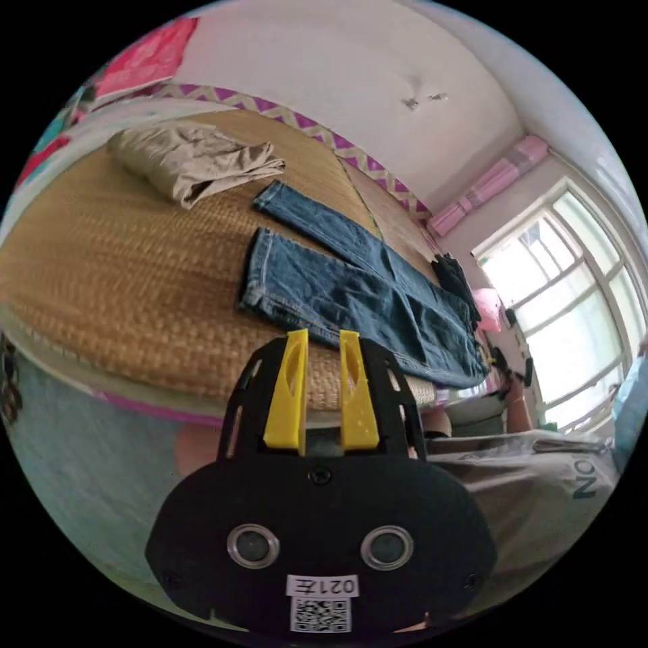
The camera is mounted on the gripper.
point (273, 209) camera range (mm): 298
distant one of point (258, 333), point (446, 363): point (446, 363)
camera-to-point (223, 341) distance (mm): 171
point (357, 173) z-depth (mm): 1298
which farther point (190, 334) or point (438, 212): point (438, 212)
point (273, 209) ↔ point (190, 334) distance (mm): 265
